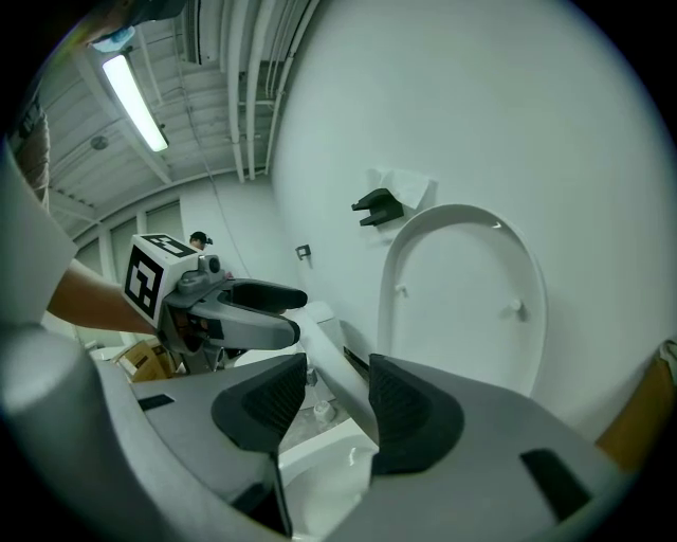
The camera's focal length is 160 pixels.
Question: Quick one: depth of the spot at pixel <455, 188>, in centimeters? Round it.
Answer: Approximately 34 cm.

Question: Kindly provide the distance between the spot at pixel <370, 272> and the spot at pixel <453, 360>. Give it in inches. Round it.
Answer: Approximately 22 in.

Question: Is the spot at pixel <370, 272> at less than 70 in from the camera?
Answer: Yes.

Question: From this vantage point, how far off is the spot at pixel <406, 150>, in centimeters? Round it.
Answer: Approximately 42 cm.

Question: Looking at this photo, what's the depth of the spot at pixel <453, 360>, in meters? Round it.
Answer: Approximately 0.27 m.

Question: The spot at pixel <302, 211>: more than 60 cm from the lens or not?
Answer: Yes.

